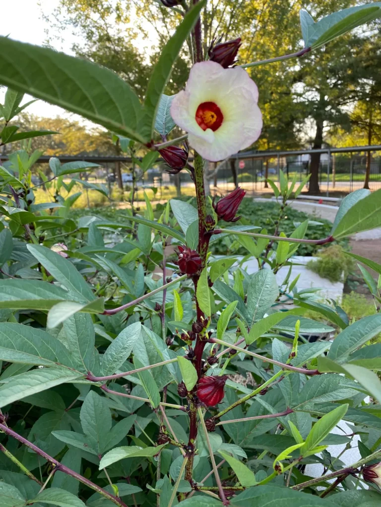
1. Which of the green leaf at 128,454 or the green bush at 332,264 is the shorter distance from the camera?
The green leaf is closer to the camera.
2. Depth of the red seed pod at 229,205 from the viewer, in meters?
Close to 0.444 meters.
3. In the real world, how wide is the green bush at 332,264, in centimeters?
Maybe 19.1 centimeters.
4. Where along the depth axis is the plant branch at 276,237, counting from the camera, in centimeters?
It's about 42.6 centimeters away.
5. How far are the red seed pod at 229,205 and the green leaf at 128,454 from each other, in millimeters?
It comes to 256 millimeters.
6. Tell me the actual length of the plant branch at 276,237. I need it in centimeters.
close to 11.1 centimeters
